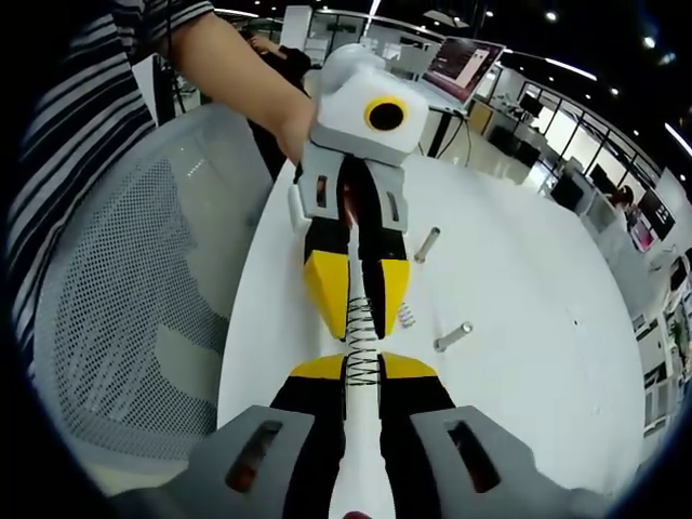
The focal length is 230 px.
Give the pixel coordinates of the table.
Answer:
[519, 324]

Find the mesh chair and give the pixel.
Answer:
(141,281)

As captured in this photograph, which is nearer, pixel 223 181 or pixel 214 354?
pixel 214 354

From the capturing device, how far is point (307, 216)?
132 millimetres

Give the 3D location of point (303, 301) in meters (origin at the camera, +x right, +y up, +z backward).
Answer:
(-0.057, -0.049, -0.241)

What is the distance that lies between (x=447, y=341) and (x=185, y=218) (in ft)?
1.055

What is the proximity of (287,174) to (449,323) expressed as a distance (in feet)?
1.178

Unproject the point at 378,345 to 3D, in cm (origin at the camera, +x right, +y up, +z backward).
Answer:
(2.4, -9.2, -22.4)

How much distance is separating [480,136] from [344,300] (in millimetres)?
5385

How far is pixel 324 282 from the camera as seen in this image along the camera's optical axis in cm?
12.1

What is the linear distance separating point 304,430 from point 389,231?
0.126 meters

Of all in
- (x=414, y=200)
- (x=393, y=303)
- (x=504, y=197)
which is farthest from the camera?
(x=504, y=197)

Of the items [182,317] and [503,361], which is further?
[503,361]

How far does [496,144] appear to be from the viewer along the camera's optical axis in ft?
12.030

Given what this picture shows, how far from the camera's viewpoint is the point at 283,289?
245 millimetres

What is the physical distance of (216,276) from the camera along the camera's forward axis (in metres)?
0.251

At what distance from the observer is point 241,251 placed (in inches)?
11.60

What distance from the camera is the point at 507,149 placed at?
3.551 m

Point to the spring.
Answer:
(361, 348)

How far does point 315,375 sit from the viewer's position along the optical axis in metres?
0.084
